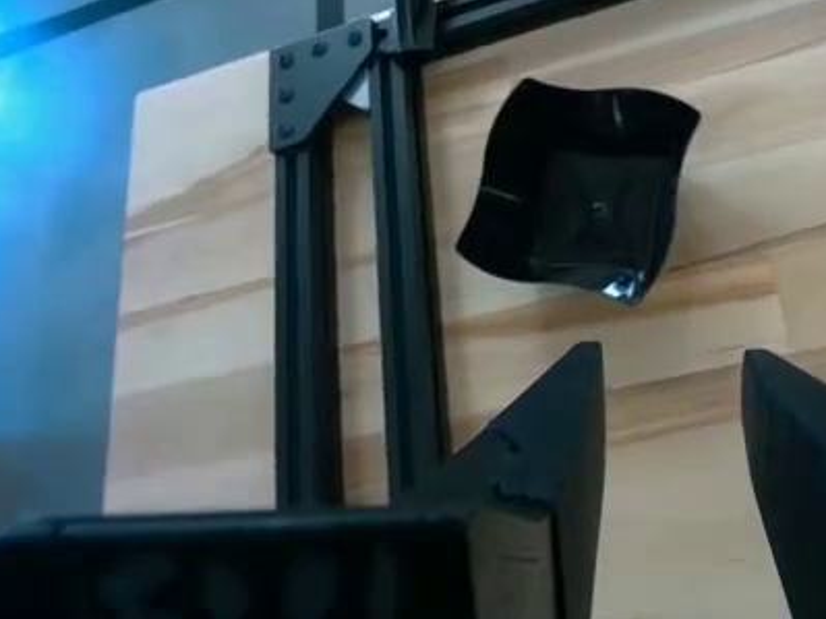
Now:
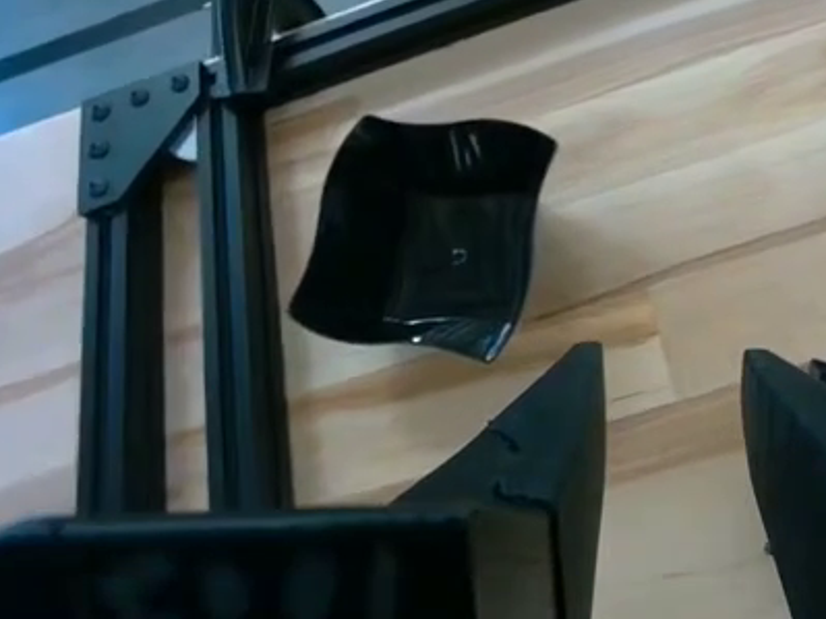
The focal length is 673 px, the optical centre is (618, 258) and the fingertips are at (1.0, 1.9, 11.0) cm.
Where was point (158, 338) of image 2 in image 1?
[331, 263]
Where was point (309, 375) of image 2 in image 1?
[462, 305]
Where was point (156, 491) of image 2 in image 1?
[333, 392]
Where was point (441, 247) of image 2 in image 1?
[584, 200]
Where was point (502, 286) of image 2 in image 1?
[639, 239]
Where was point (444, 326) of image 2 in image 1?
[586, 270]
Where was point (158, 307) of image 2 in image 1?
[331, 235]
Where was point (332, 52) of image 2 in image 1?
[487, 16]
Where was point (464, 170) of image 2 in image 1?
[610, 133]
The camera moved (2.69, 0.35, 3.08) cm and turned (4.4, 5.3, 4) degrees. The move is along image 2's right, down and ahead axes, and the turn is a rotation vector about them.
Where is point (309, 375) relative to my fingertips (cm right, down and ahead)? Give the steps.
In image 1: (462, 305)
Lens distortion: small
Without the rotation = (462, 305) rotated by (-4.4, -5.3, -4) degrees = (399, 373)
Disparity in x = 399 - 309 = 90 px
Pixels from centre = 399 - 618 = -219 px
Depth = (focal length * move right - pixels from centre * move ahead) / disparity = (673 * 2.69 - (-219) * 3.08) / 90 = (1810.37 - (-674.52)) / 90 = 2484.89 / 90 = 27.6 cm
Right of the camera = (x - centre x) * depth / focal length = (309 - 618) * 27.6 / 673 = -12.7 cm
Down from the camera = (y - centre y) * depth / focal length = (375 - 258) * 27.6 / 673 = 4.8 cm
From the fingertips = (right, down, depth) - fingertips = (-12.7, 4.8, 27.6) - (1.0, 1.9, 11.0) = (-13.7, 2.9, 16.6) cm
Would the fingertips close on that exact spot? no
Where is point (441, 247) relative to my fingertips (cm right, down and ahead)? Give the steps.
In image 1: (584, 200)
Lens distortion: small
Without the rotation = (584, 200) rotated by (-4.4, -5.3, -4) degrees = (519, 256)
Disparity in x = 519 - 441 = 78 px
Pixels from centre = 519 - 618 = -99 px
Depth = (focal length * move right - pixels from centre * move ahead) / disparity = (673 * 2.69 - (-99) * 3.08) / 78 = (1810.37 - (-304.92)) / 78 = 2115.29 / 78 = 27.1 cm
Right of the camera = (x - centre x) * depth / focal length = (441 - 618) * 27.1 / 673 = -7.1 cm
Down from the camera = (y - centre y) * depth / focal length = (247 - 258) * 27.1 / 673 = -0.4 cm
From the fingertips = (right, down, depth) - fingertips = (-7.1, -0.4, 27.1) - (1.0, 1.9, 11.0) = (-8.1, -2.3, 16.1) cm
Would the fingertips close on that exact spot? no
